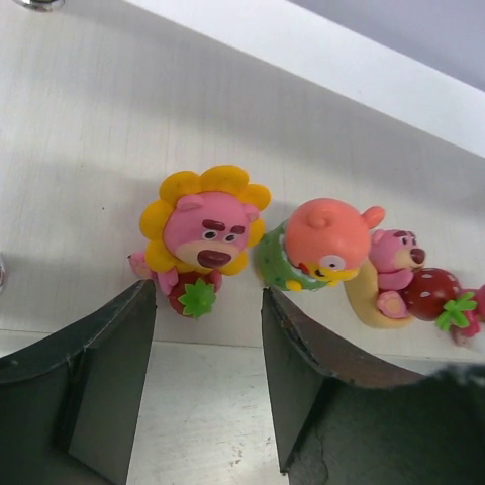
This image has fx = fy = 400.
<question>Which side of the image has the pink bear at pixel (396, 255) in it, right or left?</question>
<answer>right</answer>
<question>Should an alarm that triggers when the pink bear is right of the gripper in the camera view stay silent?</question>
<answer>no</answer>
